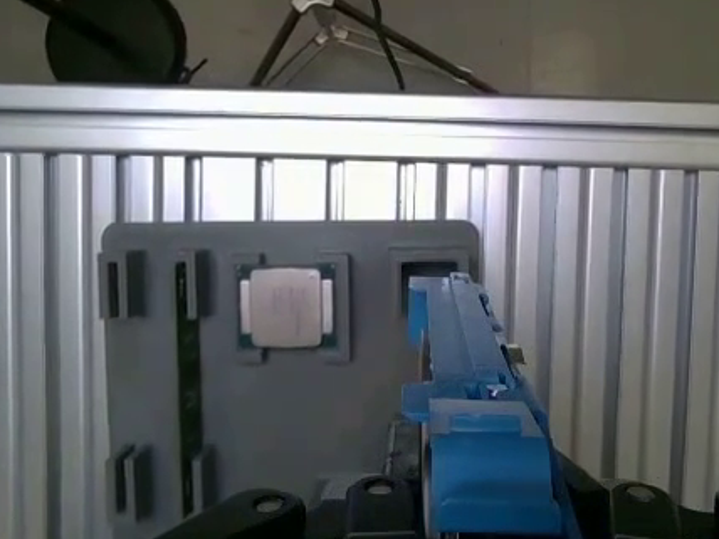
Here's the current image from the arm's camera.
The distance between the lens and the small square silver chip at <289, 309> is 35.7 cm.
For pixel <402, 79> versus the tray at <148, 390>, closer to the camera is the tray at <148, 390>.
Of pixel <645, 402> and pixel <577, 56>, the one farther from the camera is pixel <577, 56>.
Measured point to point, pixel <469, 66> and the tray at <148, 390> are 94.1 cm apart.
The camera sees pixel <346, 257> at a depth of 36.1 cm.
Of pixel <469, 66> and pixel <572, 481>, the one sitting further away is pixel <469, 66>.
